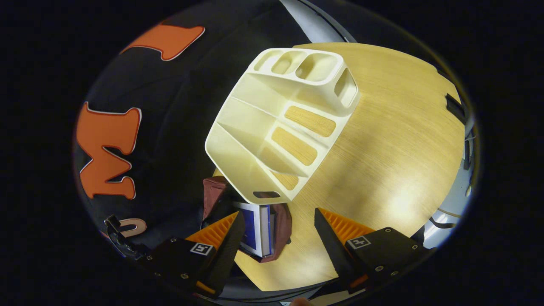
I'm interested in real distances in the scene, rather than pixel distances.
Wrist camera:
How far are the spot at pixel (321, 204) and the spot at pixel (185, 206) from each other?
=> 74.6 cm
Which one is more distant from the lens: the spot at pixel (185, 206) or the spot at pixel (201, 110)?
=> the spot at pixel (185, 206)
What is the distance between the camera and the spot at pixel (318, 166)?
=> 28.6 cm
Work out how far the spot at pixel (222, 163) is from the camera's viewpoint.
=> 33.7 cm
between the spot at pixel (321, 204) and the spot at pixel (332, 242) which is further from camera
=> the spot at pixel (321, 204)
